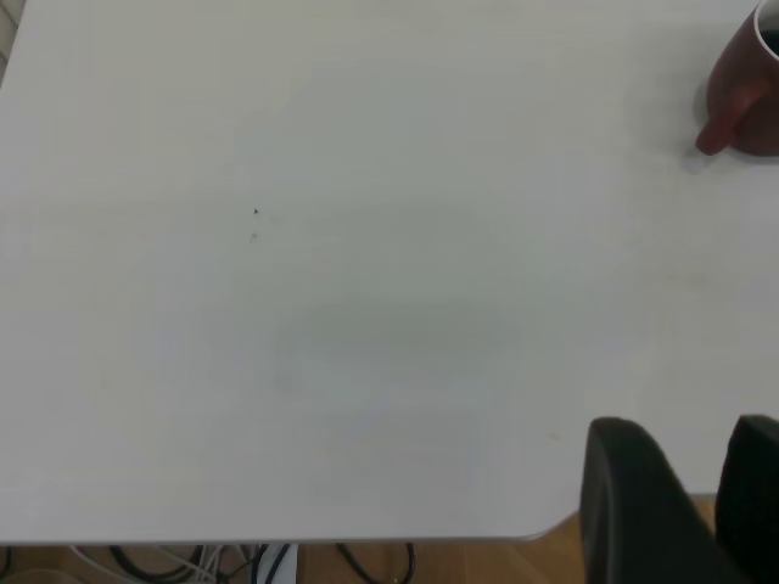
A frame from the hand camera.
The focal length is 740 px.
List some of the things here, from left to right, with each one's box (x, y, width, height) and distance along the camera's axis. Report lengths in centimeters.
- white cable: [204, 545, 20, 34]; 125.1 cm
- dark red mug: [696, 0, 83, 156]; 49.6 cm

